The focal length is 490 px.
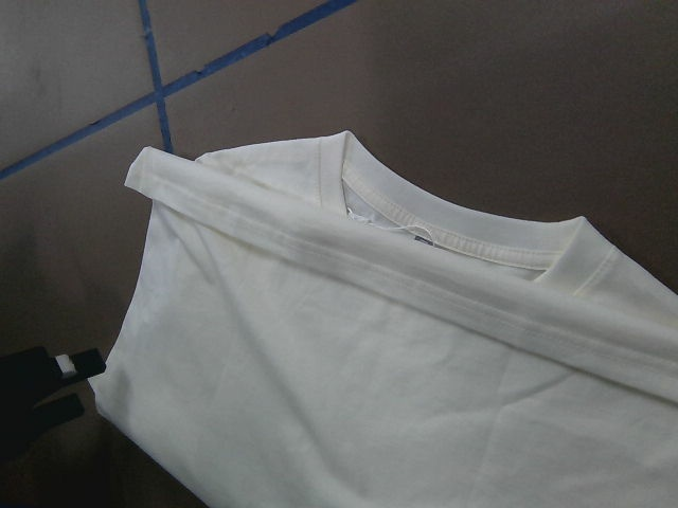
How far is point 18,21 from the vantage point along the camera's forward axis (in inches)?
20.94

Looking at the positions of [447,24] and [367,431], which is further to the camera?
[367,431]

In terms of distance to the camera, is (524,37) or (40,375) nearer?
(524,37)

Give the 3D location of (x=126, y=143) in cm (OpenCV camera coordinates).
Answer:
(-19.8, -10.1, 45.3)

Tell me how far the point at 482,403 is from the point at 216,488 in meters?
0.24

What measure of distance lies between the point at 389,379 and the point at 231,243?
167 millimetres

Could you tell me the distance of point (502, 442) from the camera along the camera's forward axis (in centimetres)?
30.3

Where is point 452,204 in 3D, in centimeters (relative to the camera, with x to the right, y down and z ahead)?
(7.2, -3.1, 31.4)

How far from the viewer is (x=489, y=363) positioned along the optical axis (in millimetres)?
307

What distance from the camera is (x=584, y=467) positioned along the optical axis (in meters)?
0.28

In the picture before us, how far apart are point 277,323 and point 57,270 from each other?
11.09 inches

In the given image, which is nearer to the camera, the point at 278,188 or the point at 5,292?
the point at 278,188

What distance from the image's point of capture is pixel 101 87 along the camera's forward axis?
46.7cm

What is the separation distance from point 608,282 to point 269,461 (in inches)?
11.04

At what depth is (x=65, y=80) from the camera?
1.620 ft

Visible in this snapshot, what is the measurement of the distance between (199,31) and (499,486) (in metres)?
0.41

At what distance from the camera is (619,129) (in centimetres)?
26.9

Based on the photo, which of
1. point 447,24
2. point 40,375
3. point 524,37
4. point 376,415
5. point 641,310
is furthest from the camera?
point 40,375

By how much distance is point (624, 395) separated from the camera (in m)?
0.27

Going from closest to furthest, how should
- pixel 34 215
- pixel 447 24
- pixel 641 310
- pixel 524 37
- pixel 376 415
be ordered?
pixel 641 310 < pixel 524 37 < pixel 447 24 < pixel 376 415 < pixel 34 215

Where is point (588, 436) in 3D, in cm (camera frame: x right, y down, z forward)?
(14.2, 10.5, 27.9)

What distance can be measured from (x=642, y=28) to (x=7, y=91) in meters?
0.61

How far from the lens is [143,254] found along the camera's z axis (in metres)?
0.45
